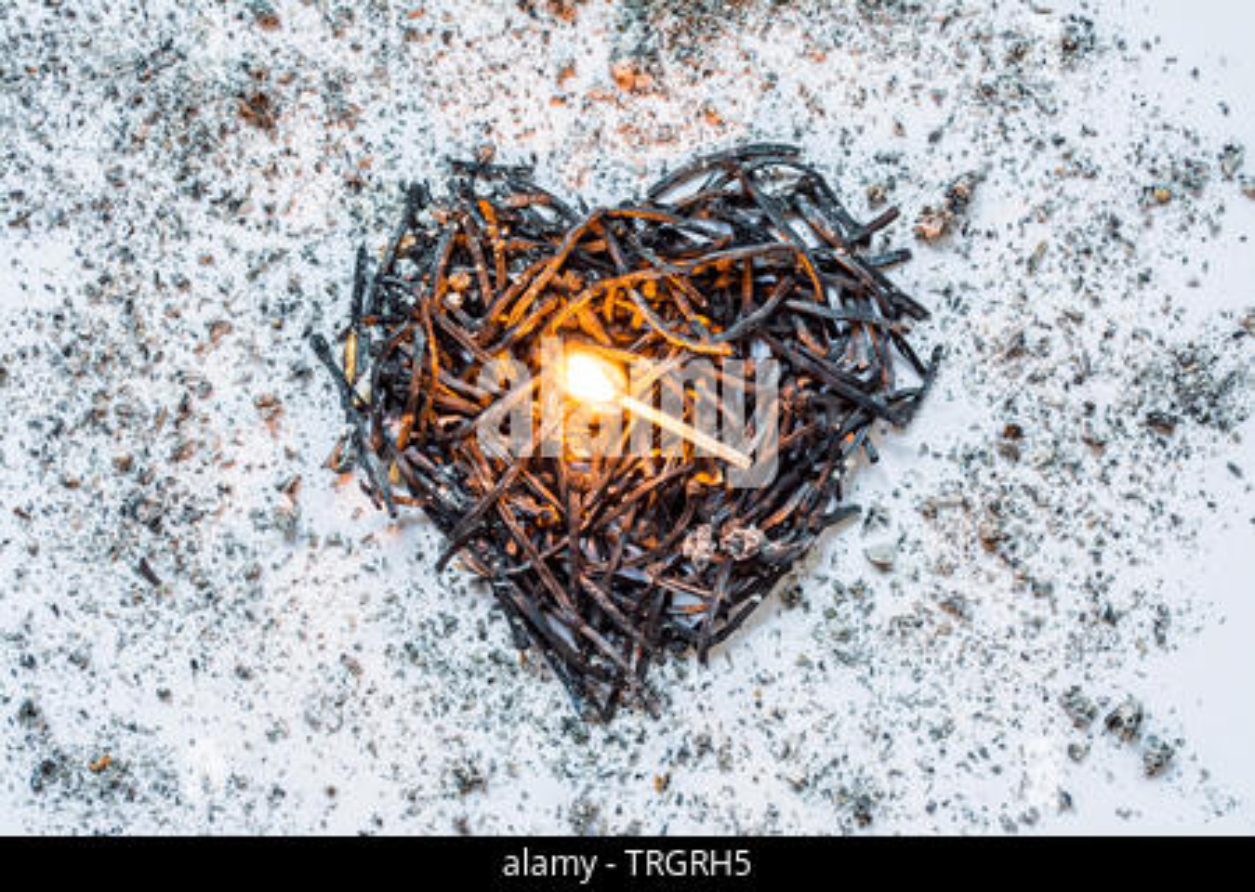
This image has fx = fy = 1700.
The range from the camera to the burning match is 374mm.
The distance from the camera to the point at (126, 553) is 389mm.
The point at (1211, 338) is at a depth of 384mm.
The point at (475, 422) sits 375mm from the camera.
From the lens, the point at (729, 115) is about 390mm away.
